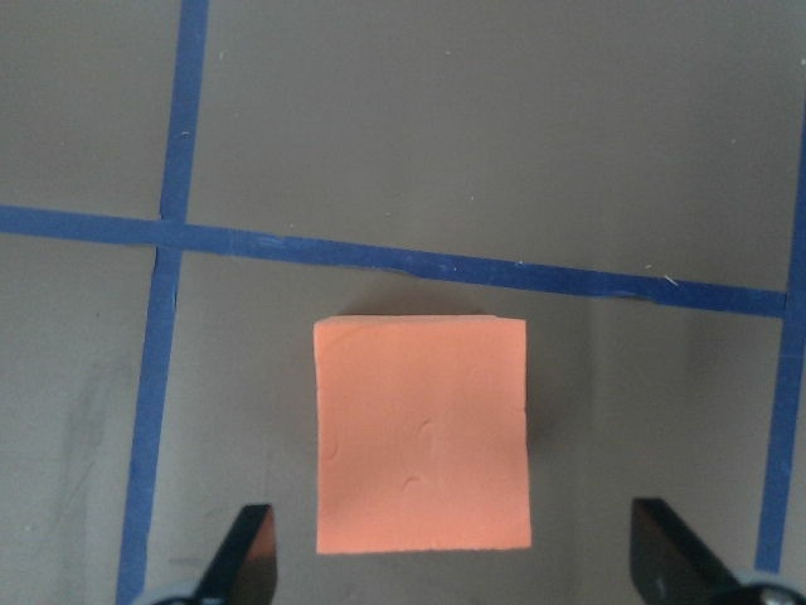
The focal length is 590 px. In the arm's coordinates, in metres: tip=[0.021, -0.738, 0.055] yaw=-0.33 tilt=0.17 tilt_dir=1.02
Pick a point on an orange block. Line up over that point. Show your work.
Orange block: at (421, 393)
Where the gripper would land: (449, 515)
Error right in the picture ≈ -0.007 m
Error up in the picture ≈ 0.033 m
Picture right, in the arm's axes = (cos(yaw), sin(yaw)) = (cos(-0.33), sin(-0.33)) = (0.946, -0.324)
Picture up, in the arm's axes = (-sin(yaw), cos(yaw)) = (0.324, 0.946)
Move = error right × picture right + error up × picture up = -0.007 × (0.946, -0.324) + 0.033 × (0.324, 0.946) = (0.004, 0.033) m
Goal = tip + move = (0.021, -0.738) + (0.004, 0.033) = (0.025, -0.705) m
Distance to move = √(0.004² + 0.033²) = 0.033 m
Lined up before the move (within 0.02 m)? 0.033 ≥ 0.02, so no
